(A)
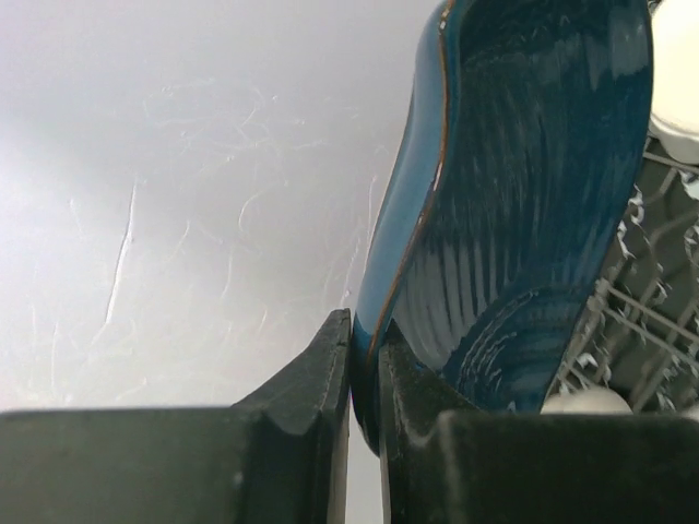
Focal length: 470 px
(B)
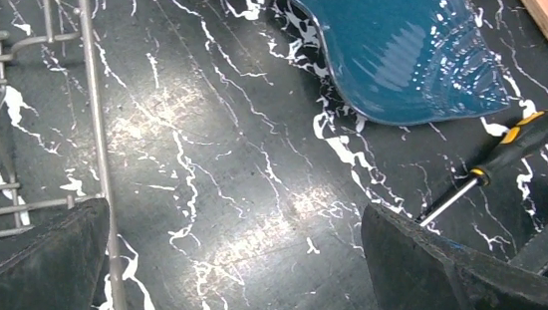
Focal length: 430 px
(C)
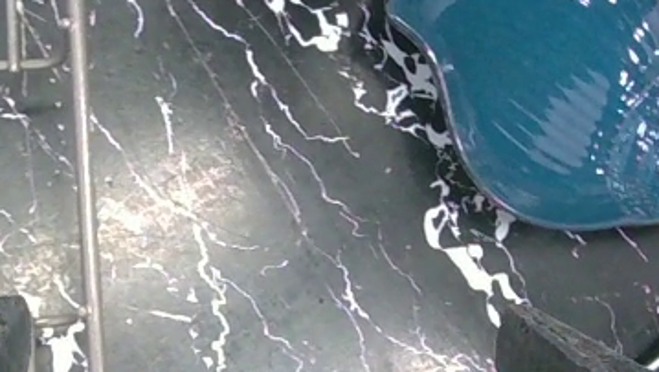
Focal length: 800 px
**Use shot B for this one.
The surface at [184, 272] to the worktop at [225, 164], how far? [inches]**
3.4 in

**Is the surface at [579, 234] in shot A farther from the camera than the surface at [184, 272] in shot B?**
No

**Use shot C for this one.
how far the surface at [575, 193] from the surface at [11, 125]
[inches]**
10.5 in

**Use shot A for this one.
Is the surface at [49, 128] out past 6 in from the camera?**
Yes

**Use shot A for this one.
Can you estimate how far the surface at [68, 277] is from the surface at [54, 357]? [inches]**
2.1 in

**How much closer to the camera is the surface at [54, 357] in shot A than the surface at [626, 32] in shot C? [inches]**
4.1 in

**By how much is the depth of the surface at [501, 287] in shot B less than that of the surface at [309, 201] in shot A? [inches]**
13.6 in

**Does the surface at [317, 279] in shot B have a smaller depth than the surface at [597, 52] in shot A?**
No

